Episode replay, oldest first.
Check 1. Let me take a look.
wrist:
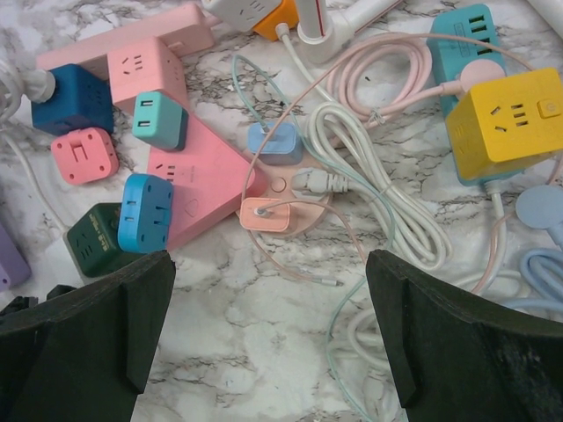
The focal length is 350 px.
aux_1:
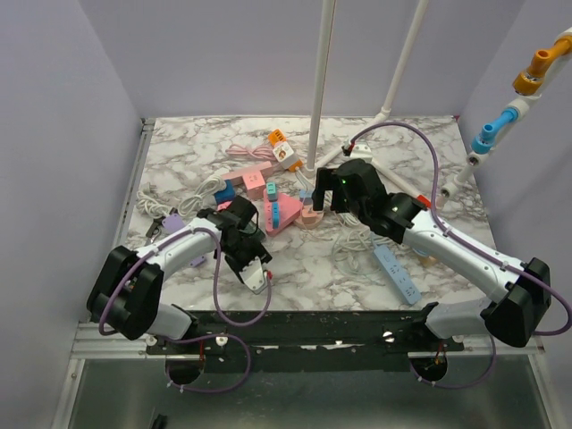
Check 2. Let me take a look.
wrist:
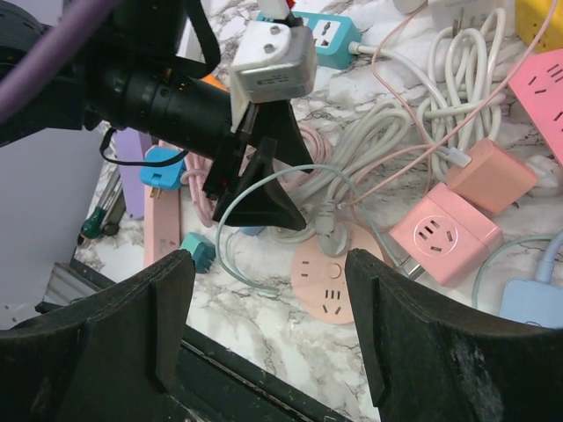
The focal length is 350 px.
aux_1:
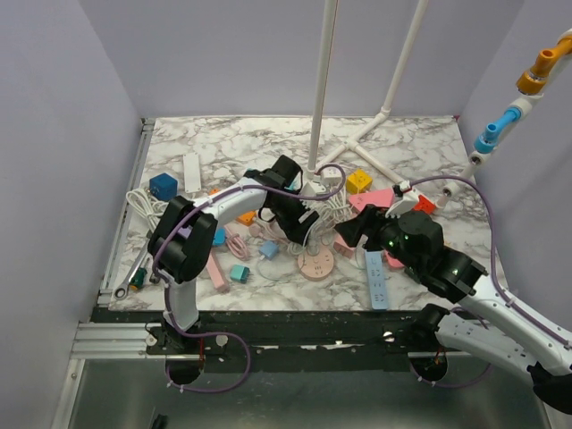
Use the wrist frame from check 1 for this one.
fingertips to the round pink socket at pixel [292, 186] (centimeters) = 17.1
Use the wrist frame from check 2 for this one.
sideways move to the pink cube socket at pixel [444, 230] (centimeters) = right by 12.9
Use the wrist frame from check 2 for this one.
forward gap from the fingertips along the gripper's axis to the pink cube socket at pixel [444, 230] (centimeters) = 7.6
